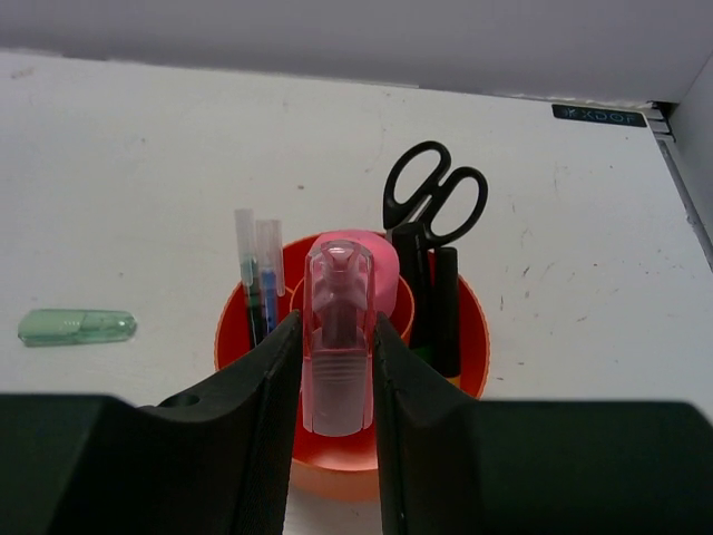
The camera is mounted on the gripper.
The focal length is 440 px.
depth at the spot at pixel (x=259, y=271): 25.1 cm
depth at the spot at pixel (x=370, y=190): 44.9 cm
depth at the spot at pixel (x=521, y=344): 33.8 cm
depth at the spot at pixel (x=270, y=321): 25.2 cm
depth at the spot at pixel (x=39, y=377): 32.1 cm
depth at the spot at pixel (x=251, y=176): 46.3 cm
